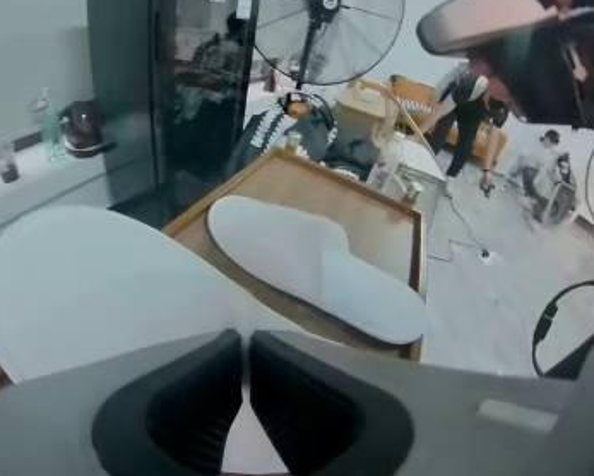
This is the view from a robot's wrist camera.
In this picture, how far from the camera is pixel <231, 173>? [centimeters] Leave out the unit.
74.2
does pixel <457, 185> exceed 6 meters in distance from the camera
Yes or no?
no
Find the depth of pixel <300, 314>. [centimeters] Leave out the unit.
26.7
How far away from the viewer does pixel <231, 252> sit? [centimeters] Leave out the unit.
28.0
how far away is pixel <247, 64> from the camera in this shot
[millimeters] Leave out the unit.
736
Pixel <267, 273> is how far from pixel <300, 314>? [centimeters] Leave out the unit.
5.5
